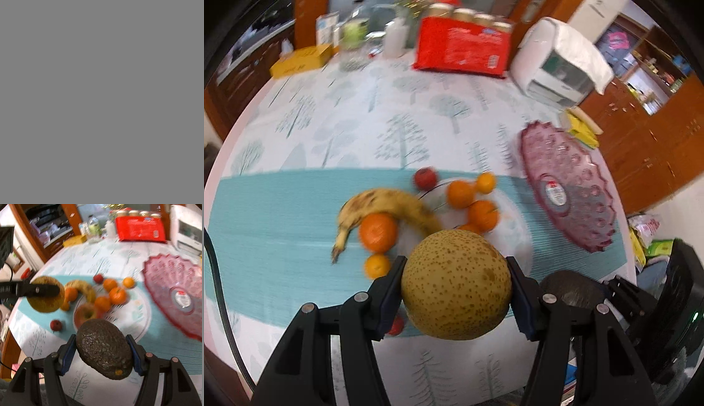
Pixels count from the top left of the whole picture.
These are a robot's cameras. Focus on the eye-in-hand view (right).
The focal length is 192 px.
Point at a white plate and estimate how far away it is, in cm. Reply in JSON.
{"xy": [517, 231], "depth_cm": 29.3}
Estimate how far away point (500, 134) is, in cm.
37.4
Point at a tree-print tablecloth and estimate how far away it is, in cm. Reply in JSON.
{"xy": [398, 125], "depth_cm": 30.4}
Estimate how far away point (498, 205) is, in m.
0.301
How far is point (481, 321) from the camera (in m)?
0.080
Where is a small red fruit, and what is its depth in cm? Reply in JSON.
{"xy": [425, 178], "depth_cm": 24.9}
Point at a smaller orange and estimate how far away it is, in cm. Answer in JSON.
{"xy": [377, 266], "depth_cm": 18.4}
